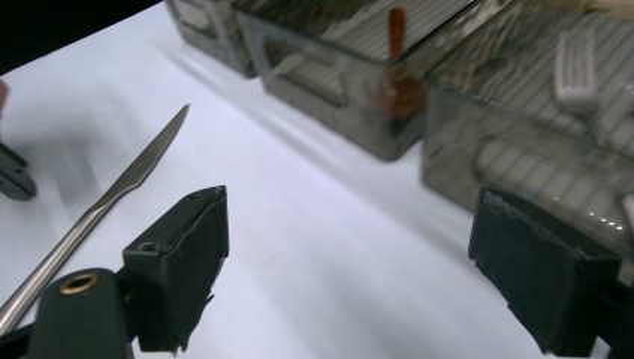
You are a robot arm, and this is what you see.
Estimate the distance between the camera and the fork at pixel (576,71). Roughly is fine.
9 inches
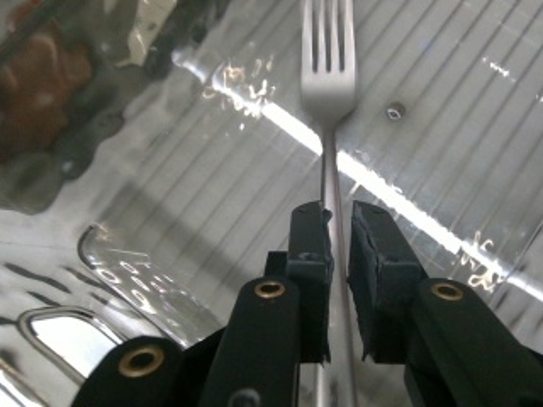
Estimate the distance between the camera and the surface at (156,258). Roughly is fine.
6 inches
